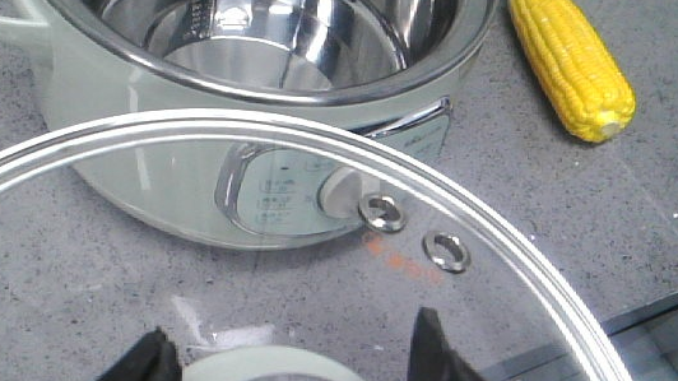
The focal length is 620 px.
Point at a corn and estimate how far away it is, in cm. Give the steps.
Pixel: (589, 92)
Edge pixels: (533, 68), (596, 30)
Span in the image = √((596 - 533)² + (68 - 30)²) = 74 px
True span ≈ 5.3 cm
Depth = focal length · true span / span in the image = 620 · 5.3 / 74 = 44.4 cm
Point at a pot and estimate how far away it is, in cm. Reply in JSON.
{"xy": [360, 49], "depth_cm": 40.8}
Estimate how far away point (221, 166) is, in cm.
27.9
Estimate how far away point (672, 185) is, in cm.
46.3
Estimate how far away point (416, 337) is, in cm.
12.6
